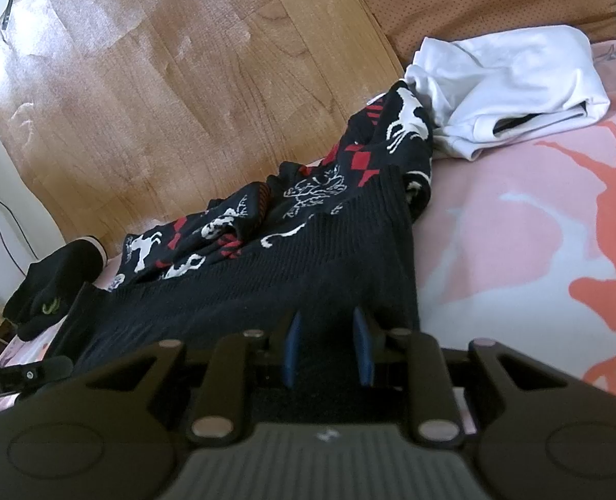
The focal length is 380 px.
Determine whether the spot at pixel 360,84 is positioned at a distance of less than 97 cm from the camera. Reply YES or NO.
YES
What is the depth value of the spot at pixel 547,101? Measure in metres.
0.196 m
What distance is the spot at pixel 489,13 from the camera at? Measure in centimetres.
31.6 cm
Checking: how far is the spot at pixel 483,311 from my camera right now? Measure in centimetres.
14.1 cm
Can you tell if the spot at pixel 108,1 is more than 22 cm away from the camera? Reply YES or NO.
YES
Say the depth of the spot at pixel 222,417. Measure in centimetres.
6.3 cm
